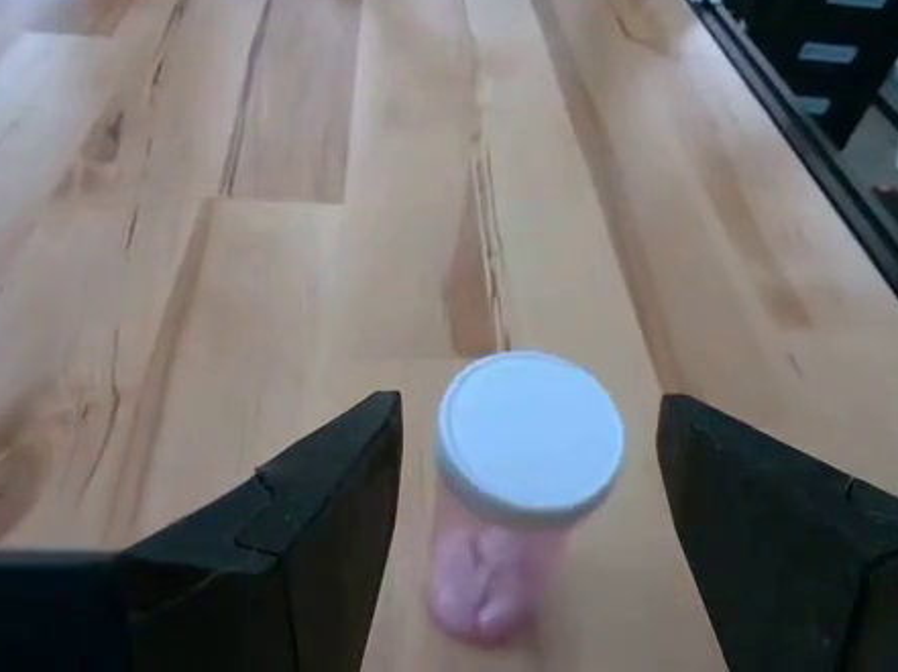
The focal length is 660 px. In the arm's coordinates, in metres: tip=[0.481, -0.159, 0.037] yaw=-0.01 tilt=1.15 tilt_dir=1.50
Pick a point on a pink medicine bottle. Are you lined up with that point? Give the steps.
Pink medicine bottle: pixel (530, 424)
Where the gripper would land, going straight down: (544, 426)
Offset right in the picture ≈ -0.005 m
Offset up in the picture ≈ -0.009 m
Picture right, in the arm's axes = (cos(yaw), sin(yaw)) = (cos(-0.01), sin(-0.01)) = (1.000, -0.010)
Picture up, in the arm's axes = (-sin(yaw), cos(yaw)) = (0.010, 1.000)
Move = offset right * picture right + offset up * picture up = -0.005 * (1.000, -0.010) + (-0.009) * (0.010, 1.000) = (-0.005, -0.009) m
New position = tip + move = (0.481, -0.159) + (-0.005, -0.009) = (0.476, -0.168) m
Distance to move = sqrt((-0.005)^2 + (-0.009)^2) = 0.010 m
Lined up (within 0.02 m)? 0.010 < 0.02, so yes
